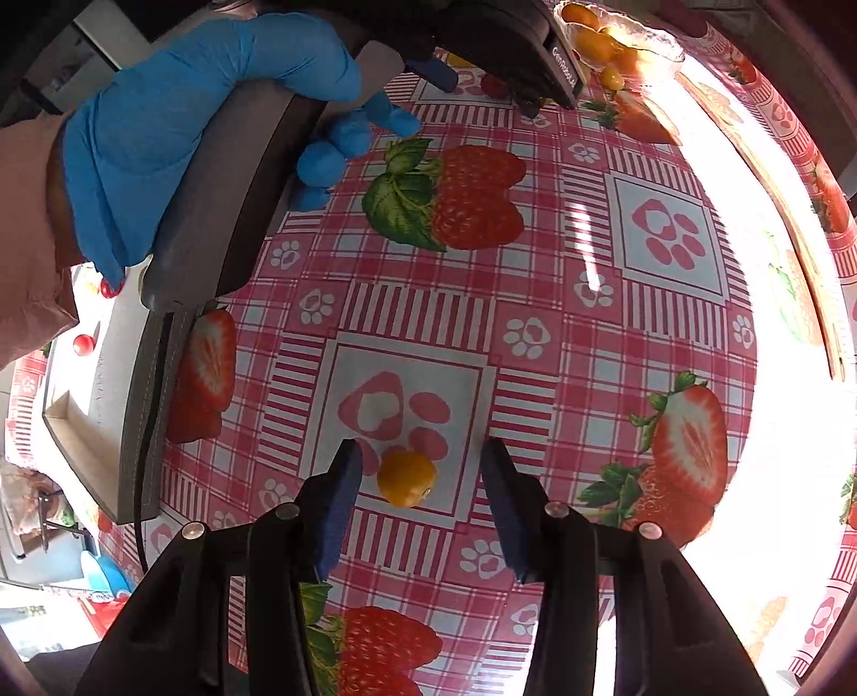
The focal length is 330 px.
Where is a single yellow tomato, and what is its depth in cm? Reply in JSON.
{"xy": [405, 477], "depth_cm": 11.2}
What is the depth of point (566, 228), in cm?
13.9
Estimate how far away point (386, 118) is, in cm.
10.1
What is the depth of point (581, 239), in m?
0.14
